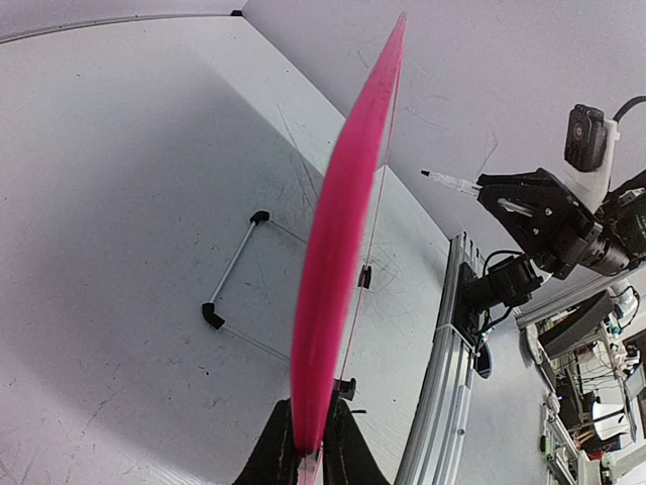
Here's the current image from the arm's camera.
1. what is distance of the spot at [544, 96] to the camera
[cm]
53.6
2. With the spot at [190, 193] as zero, what's the depth of the spot at [359, 80]? [cm]
33.7
3. Tell me the distance between the spot at [359, 80] and the spot at [292, 467]. [cm]
73.9
4. Looking at this photo, would you say the spot at [400, 342] is nearer to the camera than the spot at [292, 467]? Yes or no?
no
5. Depth to the spot at [500, 329], please. [cm]
69.4
